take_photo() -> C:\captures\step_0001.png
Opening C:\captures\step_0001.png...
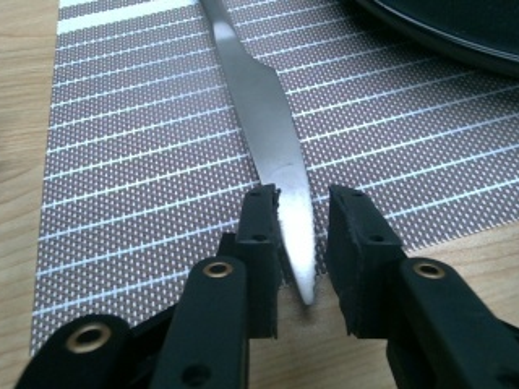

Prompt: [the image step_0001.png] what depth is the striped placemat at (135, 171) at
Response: roughly 13.4 cm

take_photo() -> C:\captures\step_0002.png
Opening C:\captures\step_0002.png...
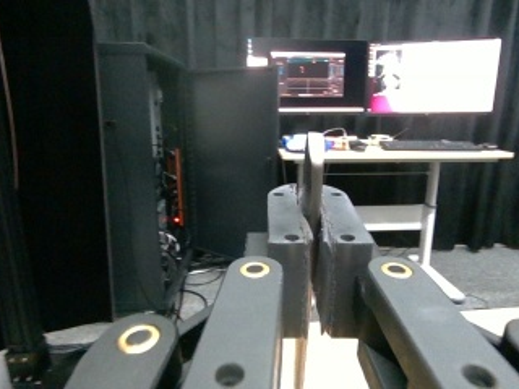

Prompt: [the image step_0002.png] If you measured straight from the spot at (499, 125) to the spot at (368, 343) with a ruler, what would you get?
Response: roughly 242.1 cm

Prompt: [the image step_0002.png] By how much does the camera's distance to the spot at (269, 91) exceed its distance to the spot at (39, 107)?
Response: roughly 40.2 cm

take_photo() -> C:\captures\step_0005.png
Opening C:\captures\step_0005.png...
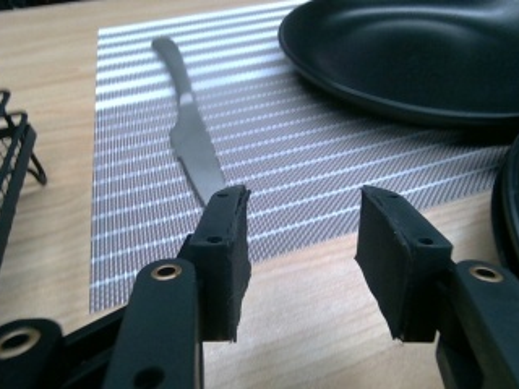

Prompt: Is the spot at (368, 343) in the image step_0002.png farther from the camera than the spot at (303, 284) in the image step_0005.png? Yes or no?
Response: no

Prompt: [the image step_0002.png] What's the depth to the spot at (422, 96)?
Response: roughly 167.2 cm

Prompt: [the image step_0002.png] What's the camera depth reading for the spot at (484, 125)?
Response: roughly 199.5 cm

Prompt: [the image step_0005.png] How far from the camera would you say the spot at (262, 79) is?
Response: roughly 25.5 cm

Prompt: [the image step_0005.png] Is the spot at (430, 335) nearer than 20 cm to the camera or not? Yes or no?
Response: yes

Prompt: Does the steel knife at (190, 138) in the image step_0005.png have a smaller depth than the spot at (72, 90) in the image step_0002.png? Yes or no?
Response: yes

